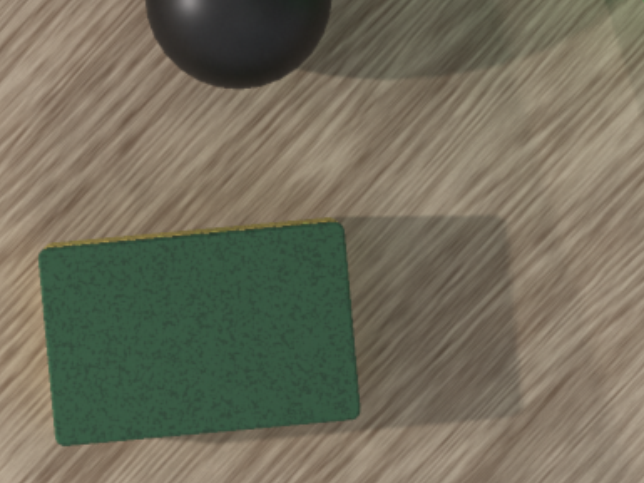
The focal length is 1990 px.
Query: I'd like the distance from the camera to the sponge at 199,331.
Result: 0.730 m
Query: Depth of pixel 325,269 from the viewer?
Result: 0.731 m
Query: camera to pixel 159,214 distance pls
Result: 0.758 m
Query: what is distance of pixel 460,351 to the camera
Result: 0.770 m
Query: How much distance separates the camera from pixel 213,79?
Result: 0.710 m
